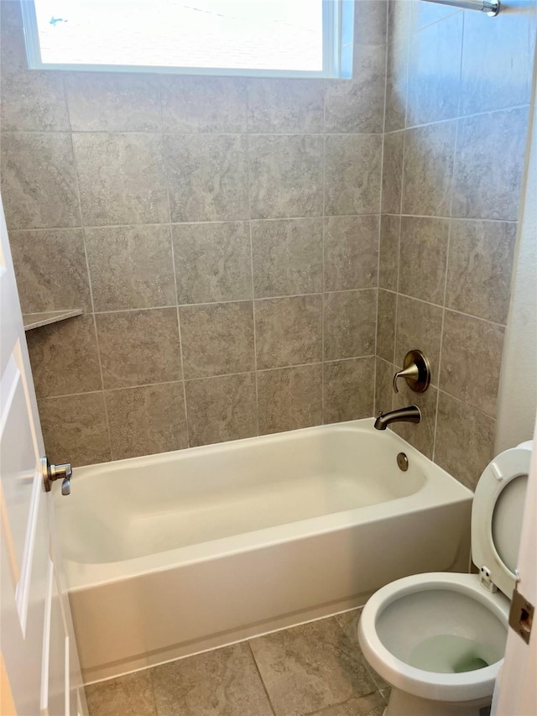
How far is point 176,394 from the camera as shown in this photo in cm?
227

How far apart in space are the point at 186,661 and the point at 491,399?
1330 millimetres

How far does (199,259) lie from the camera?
83.8 inches

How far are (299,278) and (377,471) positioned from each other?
955mm

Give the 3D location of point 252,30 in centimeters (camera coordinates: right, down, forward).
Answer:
(-6, -129, 211)

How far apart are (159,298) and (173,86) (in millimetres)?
774

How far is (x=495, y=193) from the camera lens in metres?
1.62

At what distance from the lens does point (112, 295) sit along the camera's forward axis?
6.81 feet

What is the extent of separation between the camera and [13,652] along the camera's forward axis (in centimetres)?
62

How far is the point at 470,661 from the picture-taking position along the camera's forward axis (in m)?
1.49

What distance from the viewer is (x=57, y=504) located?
2014mm

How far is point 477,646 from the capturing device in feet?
4.96

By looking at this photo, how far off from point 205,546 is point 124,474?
0.66m

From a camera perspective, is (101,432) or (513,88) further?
(101,432)

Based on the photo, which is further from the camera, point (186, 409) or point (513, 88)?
point (186, 409)

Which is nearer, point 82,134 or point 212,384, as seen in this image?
point 82,134

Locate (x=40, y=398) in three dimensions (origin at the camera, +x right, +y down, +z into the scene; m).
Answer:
(-0.89, 0.16, 2.10)

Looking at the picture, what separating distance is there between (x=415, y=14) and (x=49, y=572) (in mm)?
2110

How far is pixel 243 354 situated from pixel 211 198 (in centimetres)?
66

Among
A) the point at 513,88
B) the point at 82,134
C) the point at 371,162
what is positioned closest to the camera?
the point at 513,88

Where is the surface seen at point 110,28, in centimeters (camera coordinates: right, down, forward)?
(-58, -121, 196)

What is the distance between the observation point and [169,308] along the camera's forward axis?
7.06 ft

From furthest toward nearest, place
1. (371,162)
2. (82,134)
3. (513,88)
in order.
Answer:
(371,162), (82,134), (513,88)
